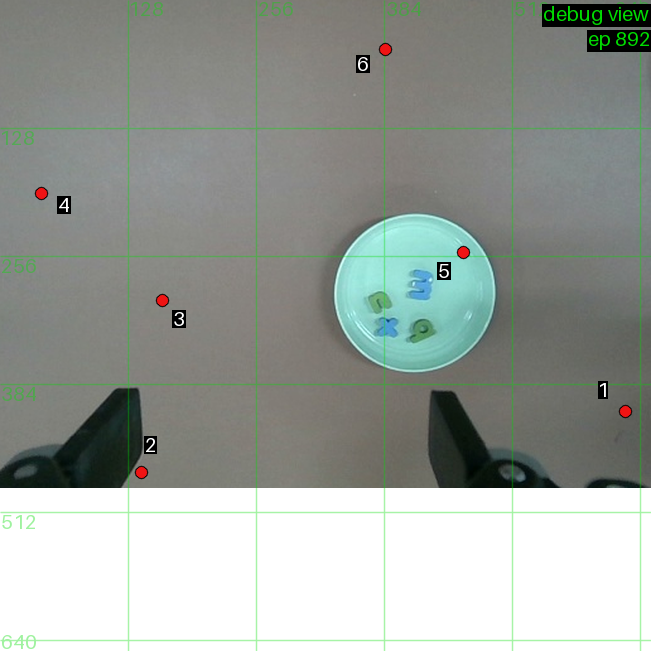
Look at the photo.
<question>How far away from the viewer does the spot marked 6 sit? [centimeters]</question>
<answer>60.9 cm</answer>
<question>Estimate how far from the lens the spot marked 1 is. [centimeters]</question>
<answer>65.7 cm</answer>
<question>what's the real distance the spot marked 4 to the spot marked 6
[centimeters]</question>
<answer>47.9 cm</answer>
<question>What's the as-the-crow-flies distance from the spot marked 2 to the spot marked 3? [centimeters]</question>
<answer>23.9 cm</answer>
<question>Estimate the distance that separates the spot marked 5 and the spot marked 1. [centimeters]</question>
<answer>31.0 cm</answer>
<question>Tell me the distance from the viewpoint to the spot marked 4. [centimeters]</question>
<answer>62.1 cm</answer>
